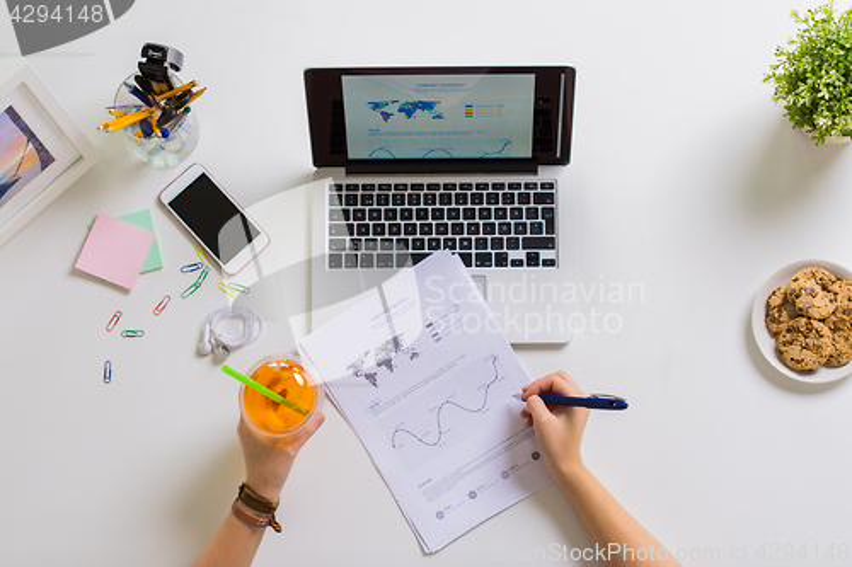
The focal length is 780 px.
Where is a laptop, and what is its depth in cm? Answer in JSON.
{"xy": [445, 186], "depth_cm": 93.8}
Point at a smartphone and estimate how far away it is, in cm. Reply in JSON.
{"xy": [213, 218], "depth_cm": 94.0}
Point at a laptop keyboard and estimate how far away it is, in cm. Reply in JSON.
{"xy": [442, 223], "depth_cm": 93.1}
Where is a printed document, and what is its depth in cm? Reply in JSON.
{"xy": [433, 399], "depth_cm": 90.9}
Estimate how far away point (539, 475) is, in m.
0.896
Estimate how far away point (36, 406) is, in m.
0.917
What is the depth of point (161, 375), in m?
0.920
